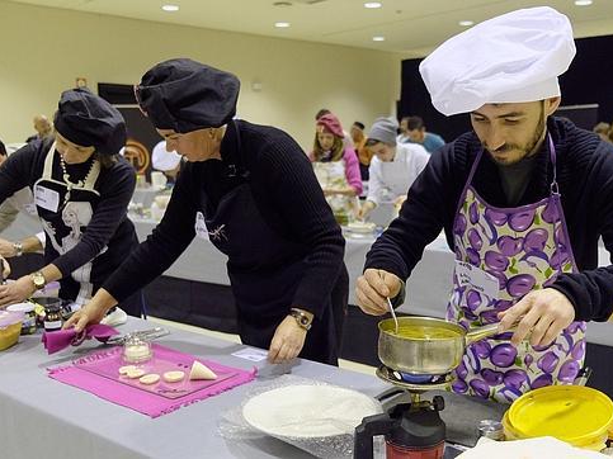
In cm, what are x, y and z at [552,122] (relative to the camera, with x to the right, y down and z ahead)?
(48, -21, 122)

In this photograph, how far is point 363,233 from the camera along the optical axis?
3547mm

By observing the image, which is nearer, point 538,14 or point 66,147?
point 538,14

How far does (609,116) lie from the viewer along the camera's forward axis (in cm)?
957

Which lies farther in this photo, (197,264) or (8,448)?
(197,264)

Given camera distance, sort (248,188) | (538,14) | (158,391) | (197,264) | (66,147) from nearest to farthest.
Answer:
(538,14)
(158,391)
(248,188)
(66,147)
(197,264)

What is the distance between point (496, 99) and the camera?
3.33 feet

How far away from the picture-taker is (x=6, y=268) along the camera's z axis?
75.9 inches

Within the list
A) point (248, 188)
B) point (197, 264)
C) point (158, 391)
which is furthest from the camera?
point (197, 264)

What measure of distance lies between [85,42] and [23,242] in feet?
19.4

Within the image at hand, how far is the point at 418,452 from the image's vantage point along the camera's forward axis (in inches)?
34.7

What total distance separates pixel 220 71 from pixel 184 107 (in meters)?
0.12

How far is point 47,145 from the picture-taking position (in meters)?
2.08

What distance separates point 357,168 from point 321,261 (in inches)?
128

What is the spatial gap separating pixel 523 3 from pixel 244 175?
6.00 metres

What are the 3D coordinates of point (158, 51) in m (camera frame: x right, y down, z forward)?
(-1.90, -2.28, 8.22)

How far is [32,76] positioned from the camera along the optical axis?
23.6 ft

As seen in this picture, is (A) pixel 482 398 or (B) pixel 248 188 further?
(B) pixel 248 188

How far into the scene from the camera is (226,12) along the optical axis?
7393 mm

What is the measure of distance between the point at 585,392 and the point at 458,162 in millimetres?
512

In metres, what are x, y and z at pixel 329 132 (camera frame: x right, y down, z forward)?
(0.16, -0.67, 4.37)

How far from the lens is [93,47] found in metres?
7.61

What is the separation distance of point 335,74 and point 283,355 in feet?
31.7
